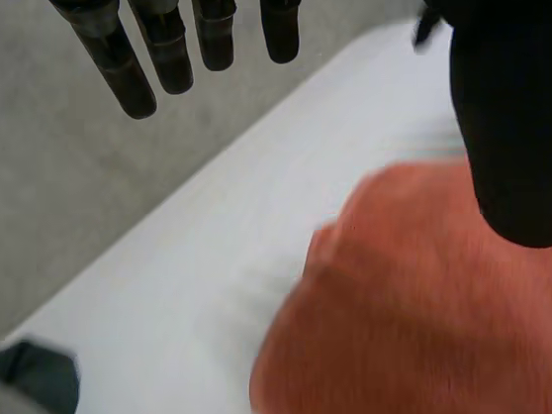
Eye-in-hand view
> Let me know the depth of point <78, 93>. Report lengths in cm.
60.4 centimeters.
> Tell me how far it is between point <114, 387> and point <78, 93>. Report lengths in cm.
45.0 centimeters.
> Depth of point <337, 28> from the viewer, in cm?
87.1 centimeters.
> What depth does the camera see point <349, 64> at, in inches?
29.3 inches.
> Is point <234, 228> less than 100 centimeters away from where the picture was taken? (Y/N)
Y.
